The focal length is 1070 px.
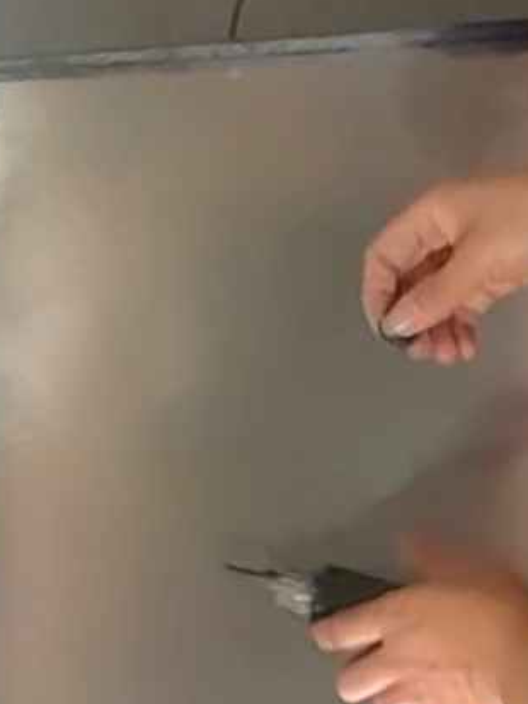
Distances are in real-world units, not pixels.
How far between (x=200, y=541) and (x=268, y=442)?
0.099 m

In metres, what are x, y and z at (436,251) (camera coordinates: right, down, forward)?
(0.087, -0.050, 0.531)

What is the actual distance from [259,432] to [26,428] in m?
0.192

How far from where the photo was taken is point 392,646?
0.606 meters

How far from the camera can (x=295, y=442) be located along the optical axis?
950 millimetres

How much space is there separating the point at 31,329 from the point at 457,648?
18.00 inches

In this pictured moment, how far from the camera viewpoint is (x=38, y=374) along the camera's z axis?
2.929 feet

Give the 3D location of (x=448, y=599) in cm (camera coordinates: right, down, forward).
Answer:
(10.0, 13.2, 58.5)

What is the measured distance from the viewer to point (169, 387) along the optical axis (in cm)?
92.7

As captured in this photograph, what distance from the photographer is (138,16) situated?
165.4cm

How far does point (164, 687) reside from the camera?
0.891 meters

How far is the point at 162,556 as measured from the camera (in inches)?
36.36

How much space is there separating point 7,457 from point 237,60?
1.192 feet

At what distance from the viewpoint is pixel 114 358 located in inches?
35.90

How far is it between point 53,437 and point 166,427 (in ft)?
0.298

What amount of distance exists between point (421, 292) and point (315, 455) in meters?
0.458

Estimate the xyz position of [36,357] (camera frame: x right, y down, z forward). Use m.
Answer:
(-0.180, 0.002, 0.890)

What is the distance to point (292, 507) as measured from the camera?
949mm
